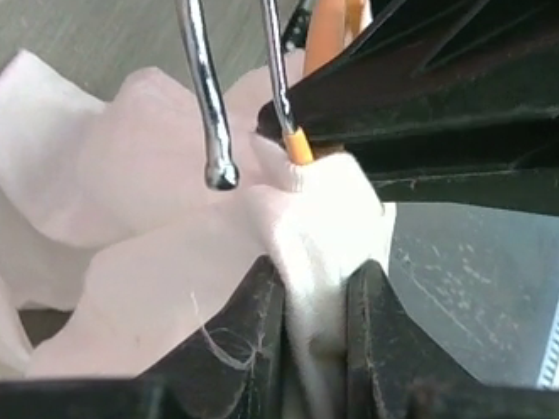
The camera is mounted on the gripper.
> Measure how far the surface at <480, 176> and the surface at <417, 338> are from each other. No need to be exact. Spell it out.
sixty-one millimetres
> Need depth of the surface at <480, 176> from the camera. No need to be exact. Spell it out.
one hundred forty-five millimetres
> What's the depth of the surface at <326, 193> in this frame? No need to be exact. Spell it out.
one hundred thirty-eight millimetres
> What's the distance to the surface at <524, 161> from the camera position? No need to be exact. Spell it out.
one hundred forty-one millimetres
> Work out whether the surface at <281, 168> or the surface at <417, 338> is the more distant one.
the surface at <281, 168>
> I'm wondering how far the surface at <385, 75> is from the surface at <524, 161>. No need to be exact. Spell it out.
thirty-seven millimetres
